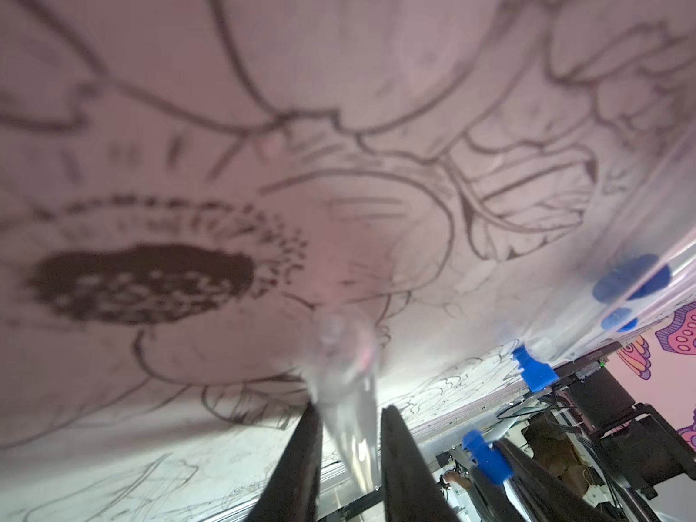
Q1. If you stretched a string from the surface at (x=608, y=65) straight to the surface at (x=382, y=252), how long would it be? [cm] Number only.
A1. 4.0

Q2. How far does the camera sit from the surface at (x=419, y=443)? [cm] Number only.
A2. 7.6

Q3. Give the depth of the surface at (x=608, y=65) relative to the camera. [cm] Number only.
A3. 3.9

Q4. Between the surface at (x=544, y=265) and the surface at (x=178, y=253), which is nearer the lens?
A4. surface at (x=178, y=253)

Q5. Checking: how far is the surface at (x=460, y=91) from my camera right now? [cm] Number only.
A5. 3.4

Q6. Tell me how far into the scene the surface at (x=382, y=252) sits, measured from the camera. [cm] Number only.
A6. 5.0

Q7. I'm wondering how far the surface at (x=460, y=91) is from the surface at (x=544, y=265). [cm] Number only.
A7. 7.1

